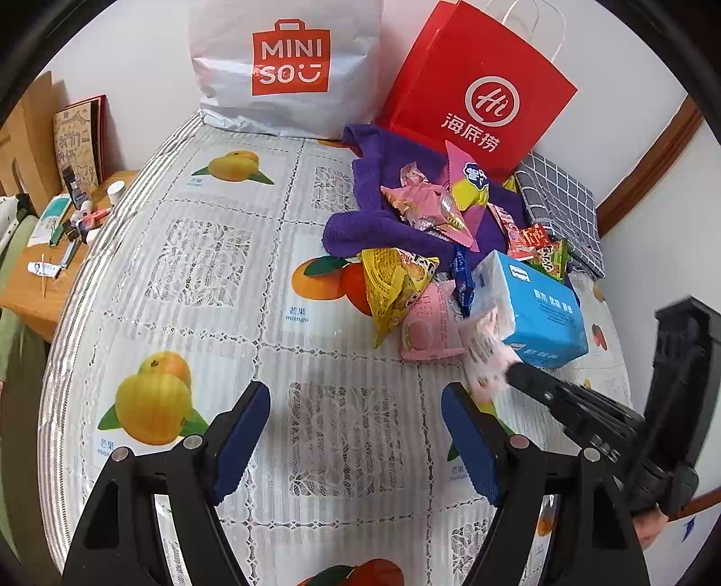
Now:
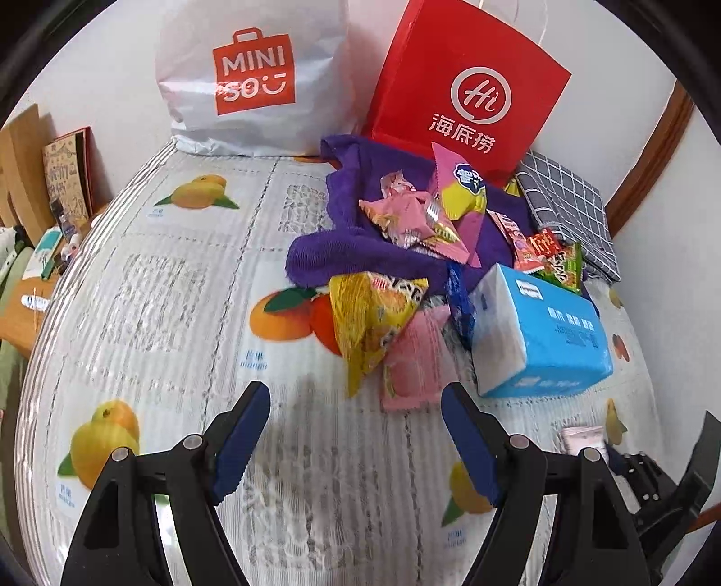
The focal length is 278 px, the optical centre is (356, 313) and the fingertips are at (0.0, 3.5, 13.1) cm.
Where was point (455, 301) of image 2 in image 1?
[461, 277]
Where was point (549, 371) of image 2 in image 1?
[533, 341]
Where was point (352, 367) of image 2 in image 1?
[380, 323]
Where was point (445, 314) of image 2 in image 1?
[451, 287]
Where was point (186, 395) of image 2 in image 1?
[239, 343]
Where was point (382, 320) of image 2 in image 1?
[410, 285]
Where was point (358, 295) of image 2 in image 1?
[394, 265]
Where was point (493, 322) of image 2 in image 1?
[489, 297]
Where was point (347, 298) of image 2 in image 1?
[384, 266]
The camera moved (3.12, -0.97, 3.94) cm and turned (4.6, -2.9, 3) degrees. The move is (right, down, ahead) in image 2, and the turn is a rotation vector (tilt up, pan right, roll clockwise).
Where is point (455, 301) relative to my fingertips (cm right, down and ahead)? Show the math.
Same point in image 1: (461, 277)
Lens distortion: too large to triangulate
Estimated depth ≈ 18.5 cm
Right of the camera ≈ 6.9 cm
Down from the camera ≈ -0.8 cm
Offset = (right, down, depth) − fingertips = (6.9, -0.8, 18.5) − (0.0, 3.5, 13.1) = (6.9, -4.3, 5.4) cm
Between the fingers? no
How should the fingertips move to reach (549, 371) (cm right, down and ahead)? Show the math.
Same point in image 1: (533, 341)
Lens distortion: too large to triangulate
Estimated depth ≈ 16.0 cm
Right of the camera ≈ 13.8 cm
Down from the camera ≈ 4.1 cm
Offset = (right, down, depth) − fingertips = (13.8, 4.1, 16.0) − (0.0, 3.5, 13.1) = (13.8, 0.6, 2.9) cm
Between the fingers? no
